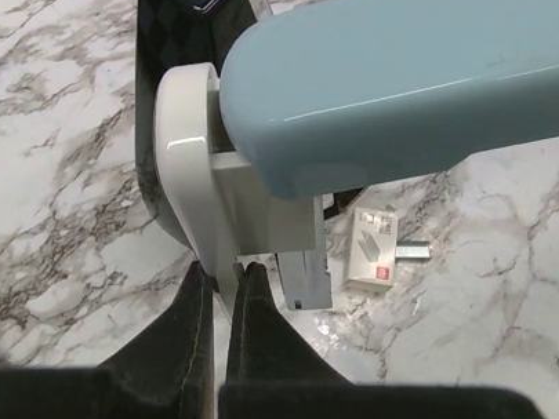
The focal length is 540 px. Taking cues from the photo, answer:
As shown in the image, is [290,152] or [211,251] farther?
[211,251]

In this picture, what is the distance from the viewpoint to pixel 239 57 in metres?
0.092

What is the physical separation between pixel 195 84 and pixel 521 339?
0.336 m

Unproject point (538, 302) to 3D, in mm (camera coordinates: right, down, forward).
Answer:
(176, 63, 374)

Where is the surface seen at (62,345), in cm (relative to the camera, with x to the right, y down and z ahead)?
(-14.3, 9.0, 34.9)

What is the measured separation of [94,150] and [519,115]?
1.246 ft

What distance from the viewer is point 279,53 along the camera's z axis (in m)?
0.089

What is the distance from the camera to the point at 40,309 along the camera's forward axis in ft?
1.178

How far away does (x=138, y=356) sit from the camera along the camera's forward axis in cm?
8.5

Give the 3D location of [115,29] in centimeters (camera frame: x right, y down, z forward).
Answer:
(-14.5, -15.9, 47.0)

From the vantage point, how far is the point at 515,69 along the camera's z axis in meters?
0.078

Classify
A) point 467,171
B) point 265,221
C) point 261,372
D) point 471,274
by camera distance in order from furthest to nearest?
1. point 467,171
2. point 471,274
3. point 265,221
4. point 261,372

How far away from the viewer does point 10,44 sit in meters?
0.460

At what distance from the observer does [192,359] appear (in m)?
0.084

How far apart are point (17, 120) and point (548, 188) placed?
16.44 inches

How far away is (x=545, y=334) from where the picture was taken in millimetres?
365

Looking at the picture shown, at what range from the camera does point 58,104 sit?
43.3 centimetres

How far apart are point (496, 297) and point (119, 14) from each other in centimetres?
38.9

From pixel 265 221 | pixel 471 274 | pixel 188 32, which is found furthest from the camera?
pixel 471 274

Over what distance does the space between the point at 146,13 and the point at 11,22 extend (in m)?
0.311

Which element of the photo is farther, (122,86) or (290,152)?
(122,86)

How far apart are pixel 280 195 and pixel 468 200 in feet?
1.115

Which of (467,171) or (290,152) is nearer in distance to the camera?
(290,152)
